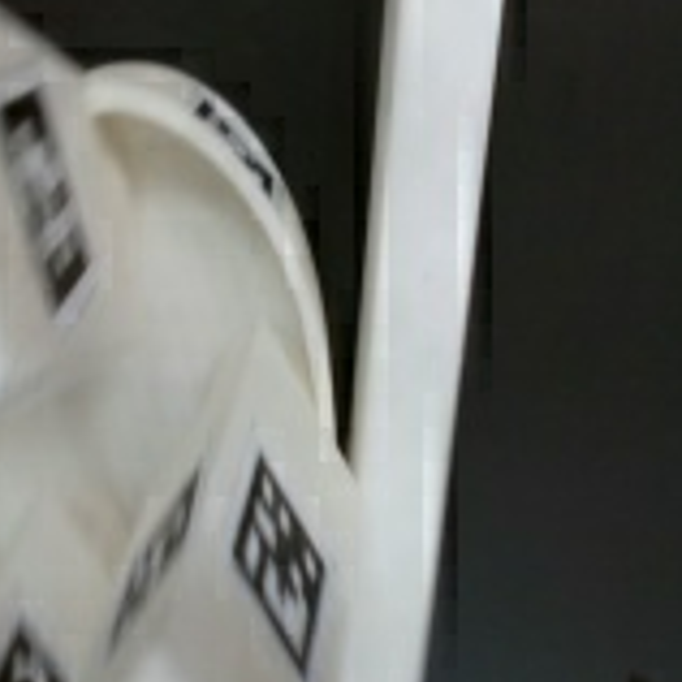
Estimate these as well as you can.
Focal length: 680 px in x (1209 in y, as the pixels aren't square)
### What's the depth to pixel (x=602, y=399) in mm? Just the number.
194

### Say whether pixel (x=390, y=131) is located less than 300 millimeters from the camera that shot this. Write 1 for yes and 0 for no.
1

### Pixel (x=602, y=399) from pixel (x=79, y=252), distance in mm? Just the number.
139

